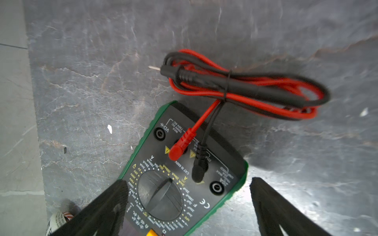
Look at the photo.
Compared with the fingertips, the bundled test leads at (245, 88) sits off to the side by 32 millimeters right.
Aiming the end effector at the bundled test leads at (245, 88) requires, in the camera image, a move up.
Counting only the direction the gripper points, the bundled test leads at (245, 88) is ahead of the jaw tips by 11 millimeters.
